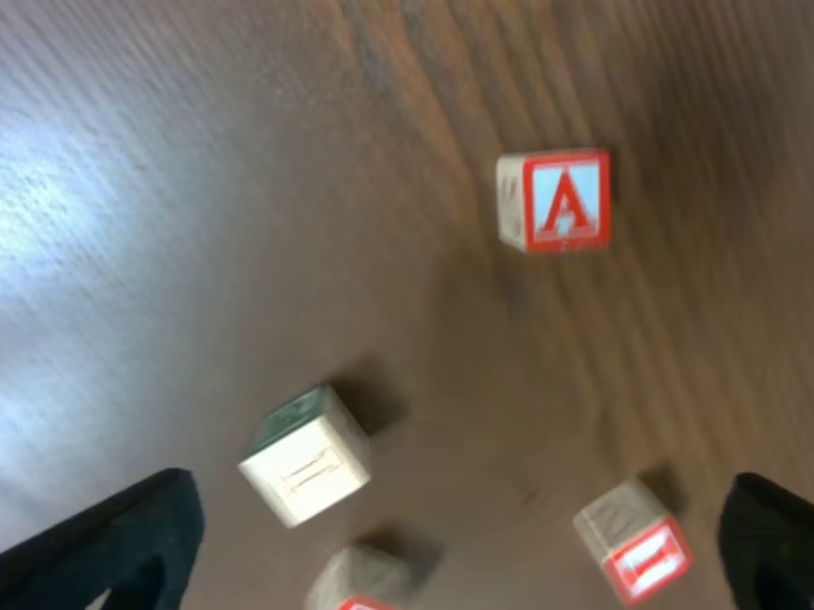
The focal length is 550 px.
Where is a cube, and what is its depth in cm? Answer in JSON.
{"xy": [362, 583], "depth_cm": 21.1}
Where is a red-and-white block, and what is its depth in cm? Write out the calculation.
Position in the image: (630, 531)
Opposite edges: (599, 562), (671, 517)
Apparent size = sqrt((671 - 599)^2 + (562 - 517)^2) = 85 px
Physical size ≈ 3.4 cm
Distance from the camera = focal length * physical size / apparent size = 550 * 3.4 / 85 = 22.0 cm
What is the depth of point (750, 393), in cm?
24.9
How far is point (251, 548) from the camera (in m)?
0.22
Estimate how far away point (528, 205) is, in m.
0.17
